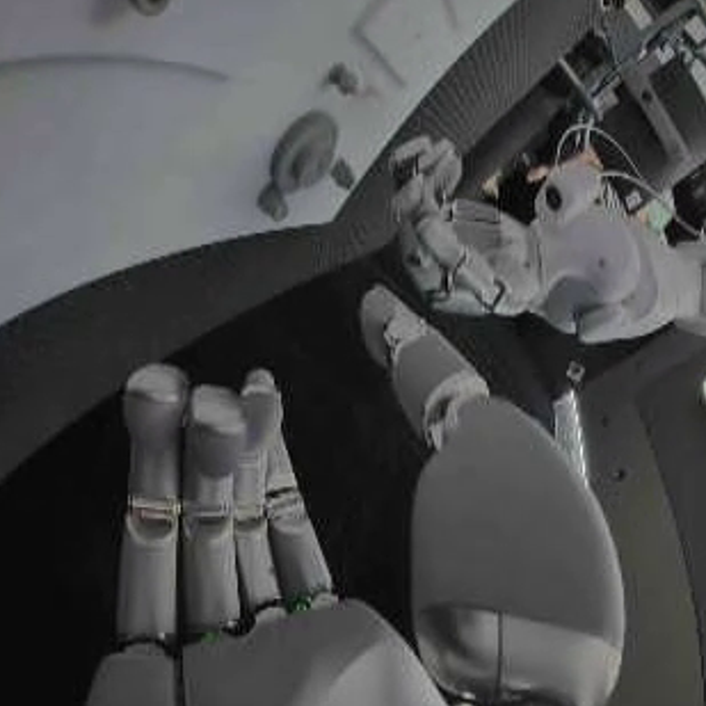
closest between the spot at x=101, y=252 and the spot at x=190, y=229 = The spot at x=101, y=252.
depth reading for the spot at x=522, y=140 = 1207 millimeters.
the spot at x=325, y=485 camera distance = 740 millimeters.
